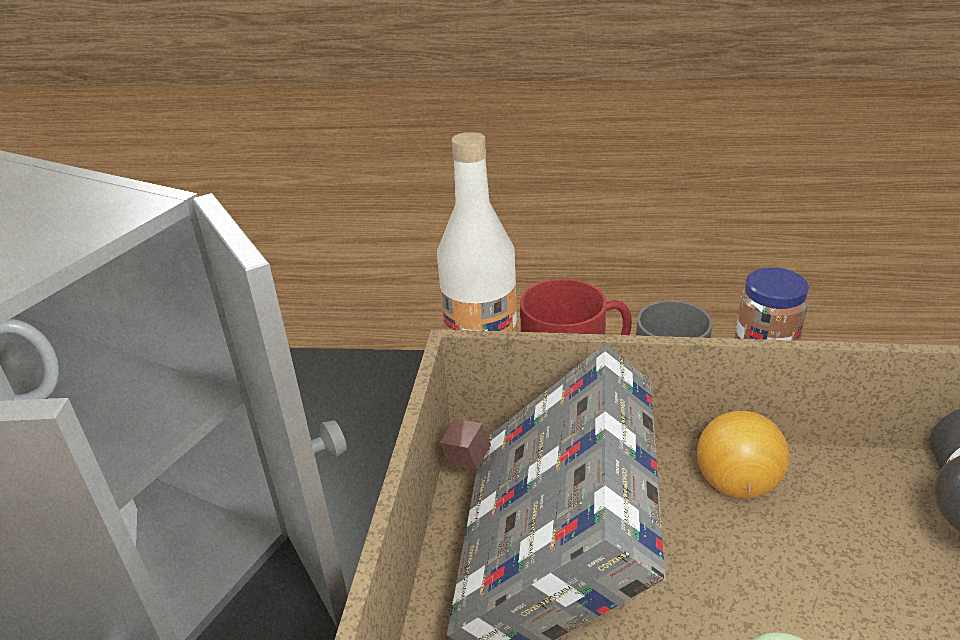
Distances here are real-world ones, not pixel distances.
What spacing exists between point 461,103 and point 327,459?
329.5 centimetres

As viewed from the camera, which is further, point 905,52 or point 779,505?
point 905,52

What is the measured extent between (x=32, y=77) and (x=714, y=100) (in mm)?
3762

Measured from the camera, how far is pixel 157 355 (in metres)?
0.65

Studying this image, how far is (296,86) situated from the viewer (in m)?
4.24

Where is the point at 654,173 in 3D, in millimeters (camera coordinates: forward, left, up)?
(3088, -683, 573)

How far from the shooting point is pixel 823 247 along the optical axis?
2.55 m

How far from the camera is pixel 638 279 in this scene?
245.4cm

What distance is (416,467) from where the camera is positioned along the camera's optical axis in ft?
2.20

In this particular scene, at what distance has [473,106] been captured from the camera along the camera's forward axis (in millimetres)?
3829

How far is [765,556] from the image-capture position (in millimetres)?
676

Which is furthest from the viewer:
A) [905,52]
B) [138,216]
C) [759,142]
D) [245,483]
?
[905,52]

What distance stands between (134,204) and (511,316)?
1.238 ft

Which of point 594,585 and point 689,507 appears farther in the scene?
point 689,507

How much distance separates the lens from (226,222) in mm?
498

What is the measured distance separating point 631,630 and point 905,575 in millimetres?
236

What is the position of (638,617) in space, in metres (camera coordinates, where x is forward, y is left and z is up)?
(0.634, -0.127, -0.239)
